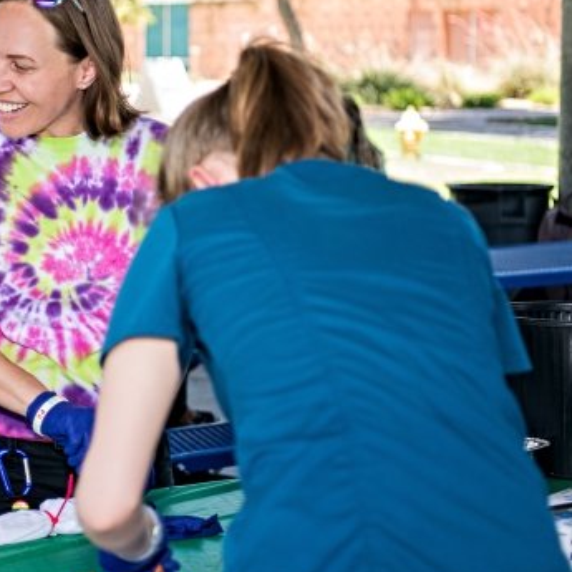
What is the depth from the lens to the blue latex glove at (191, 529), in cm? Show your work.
Edge pixels: (163, 528), (222, 528)
Actual size across the line of sight: about 8.9 cm
Size in pixels = 222 - 163 = 59 px
Focal length: about 1710 px
Depth = focal length * actual size / size in pixels = 1710 * 8.9 / 59 = 257.9 cm
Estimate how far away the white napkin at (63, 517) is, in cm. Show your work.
Edge pixels: (41, 503), (81, 532)
Actual size across the line of sight: about 7.5 cm
Size in pixels = sqrt((81 - 41)^2 + (532 - 503)^2) = 49 px
Depth = focal length * actual size / size in pixels = 1710 * 7.5 / 49 = 261.7 cm
